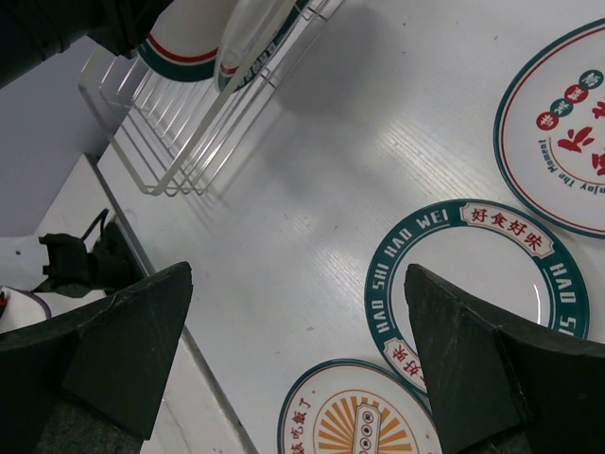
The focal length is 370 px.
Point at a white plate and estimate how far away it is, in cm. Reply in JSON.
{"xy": [549, 128], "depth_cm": 35.3}
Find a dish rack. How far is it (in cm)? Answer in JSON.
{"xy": [144, 103], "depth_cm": 69.3}
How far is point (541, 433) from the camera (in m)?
0.065
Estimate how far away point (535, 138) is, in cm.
35.8
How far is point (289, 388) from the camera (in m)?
0.464
